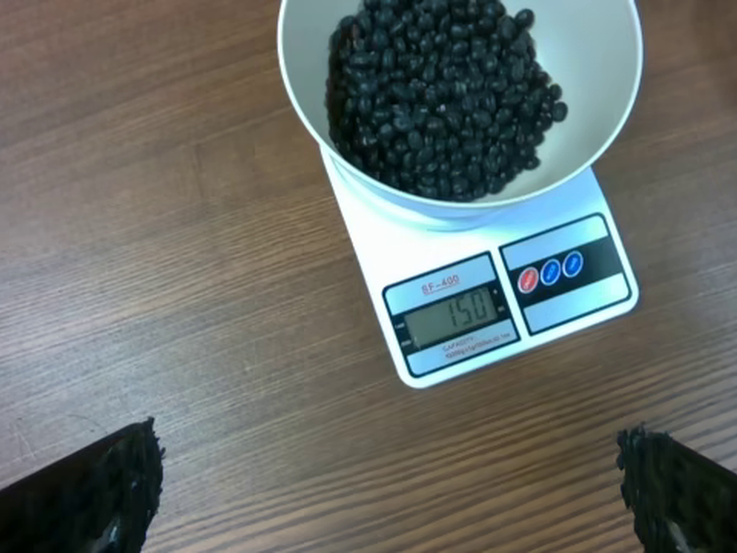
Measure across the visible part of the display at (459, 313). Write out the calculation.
True span ≈ 5.0 cm
Opposite edges: (411, 332), (491, 302)
Span in pixels = √((491 − 411)² + (332 − 302)²) = 85 px
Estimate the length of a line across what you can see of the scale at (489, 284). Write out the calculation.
True span ≈ 15.0 cm
Opposite edges: (365, 273), (601, 190)
Span in pixels = √((601 − 365)² + (273 − 190)²) = 250 px
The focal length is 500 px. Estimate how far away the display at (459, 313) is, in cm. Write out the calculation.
Distance from the camera = focal length × true span ÷ span in pixels = 500 × 5.0 ÷ 85 = 29.4 cm
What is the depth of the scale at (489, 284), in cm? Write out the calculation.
Distance from the camera = focal length × true span ÷ span in pixels = 500 × 15.0 ÷ 250 = 30.0 cm
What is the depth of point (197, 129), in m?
0.325
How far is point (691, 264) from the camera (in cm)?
31.8
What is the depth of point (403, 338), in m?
0.286
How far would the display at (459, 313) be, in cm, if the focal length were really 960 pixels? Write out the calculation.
Distance from the camera = focal length × true span ÷ span in pixels = 960 × 5.0 ÷ 85 = 56.5 cm
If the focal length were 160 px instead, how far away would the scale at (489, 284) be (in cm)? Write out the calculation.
Distance from the camera = focal length × true span ÷ span in pixels = 160 × 15.0 ÷ 250 = 9.6 cm
